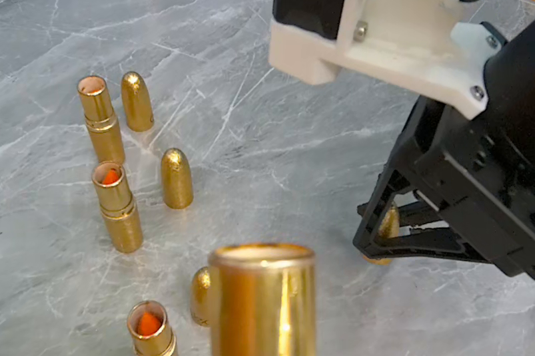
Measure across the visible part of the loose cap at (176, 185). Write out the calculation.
Physical span ~ 3.9 cm
Endpoints: (172, 147), (180, 209)
Span in pixels = sqrt((180 - 172)**2 + (209 - 147)**2) = 63 px
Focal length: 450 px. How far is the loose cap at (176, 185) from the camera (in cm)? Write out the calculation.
Distance = focal length * physical span / span in pixels = 450 * 3.9 / 63 = 27.9 cm
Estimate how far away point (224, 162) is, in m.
0.312
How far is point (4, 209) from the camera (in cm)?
27.7
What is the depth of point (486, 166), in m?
0.175
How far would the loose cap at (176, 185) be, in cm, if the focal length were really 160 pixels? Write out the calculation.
Distance = focal length * physical span / span in pixels = 160 * 3.9 / 63 = 9.9 cm
